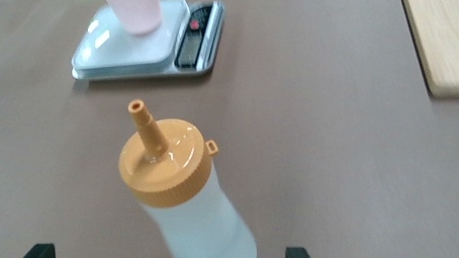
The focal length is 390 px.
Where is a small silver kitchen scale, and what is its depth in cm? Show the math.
Pixel: (180, 49)
Opposite edges: (81, 40), (219, 34)
Size in the image = sqrt((219 - 81)^2 + (40 - 34)^2) = 138 px
True size: about 19.9 cm
Distance = focal length * true size / size in the image = 390 * 19.9 / 138 = 56.2 cm
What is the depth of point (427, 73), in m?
0.411
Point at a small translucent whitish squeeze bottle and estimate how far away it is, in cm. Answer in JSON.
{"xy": [167, 168], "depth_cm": 21.7}
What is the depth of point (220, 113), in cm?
45.4
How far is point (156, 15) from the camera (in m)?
0.526
